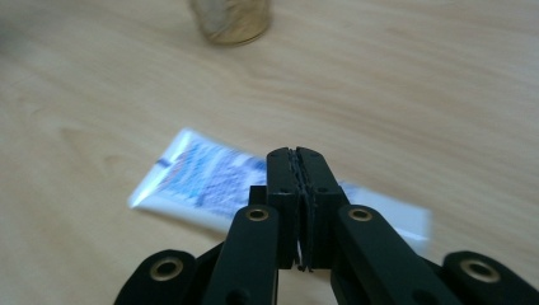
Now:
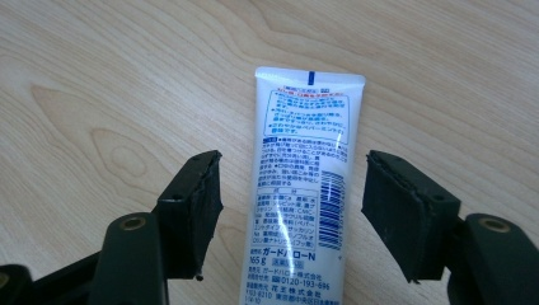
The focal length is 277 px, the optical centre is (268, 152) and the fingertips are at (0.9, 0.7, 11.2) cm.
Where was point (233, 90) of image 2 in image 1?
[223, 121]
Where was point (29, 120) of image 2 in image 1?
[56, 153]
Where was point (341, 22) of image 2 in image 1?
[309, 68]
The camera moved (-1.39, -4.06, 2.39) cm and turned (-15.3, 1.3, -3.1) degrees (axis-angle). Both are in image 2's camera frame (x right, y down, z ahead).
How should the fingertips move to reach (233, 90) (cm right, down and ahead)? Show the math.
Same point in image 1: (223, 121)
Lens distortion: small
Corrected for the turn = (223, 121) rotated by (15.3, -1.3, 3.1) degrees = (217, 39)
Shift in y = 39 − 90 = -51 px
Pixels from centre = 39 − 152 = -113 px
Depth = (focal length × move down − pixels from centre × move ahead) / shift = (277 × (-4.06) − (-113) × 2.39) / (-51) = (-1124.62 − (-270.07)) / (-51) = -854.55 / (-51) = 16.8 cm
Right of the camera = (x − centre x) × depth / focal length = (233 − 268) × 16.8 / 277 = -2.1 cm
Down from the camera = (y − centre y) × depth / focal length = (90 − 152) × 16.8 / 277 = -3.8 cm
From the fingertips = (right, down, depth) − fingertips = (-2.1, -3.8, 16.8) − (0.9, 0.7, 11.2) = (-3.0, -4.5, 5.6) cm
Would the fingertips close on that exact spot? no
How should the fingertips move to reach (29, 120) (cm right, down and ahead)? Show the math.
Same point in image 1: (56, 153)
Lens distortion: small
Corrected for the turn = (56, 153) rotated by (15.3, -1.3, 3.1) degrees = (39, 64)
Shift in y = 64 − 120 = -56 px
Pixels from centre = 64 − 152 = -88 px
Depth = (focal length × move down − pixels from centre × move ahead) / shift = (277 × (-4.06) − (-88) × 2.39) / (-56) = (-1124.62 − (-210.32)) / (-56) = -914.3 / (-56) = 16.3 cm
Right of the camera = (x − centre x) × depth / focal length = (29 − 268) × 16.3 / 277 = -14.1 cm
Down from the camera = (y − centre y) × depth / focal length = (120 − 152) × 16.3 / 277 = -1.9 cm
From the fingertips = (right, down, depth) − fingertips = (-14.1, -1.9, 16.3) − (0.9, 0.7, 11.2) = (-15.0, -2.6, 5.1) cm
Would the fingertips close on that exact spot? no
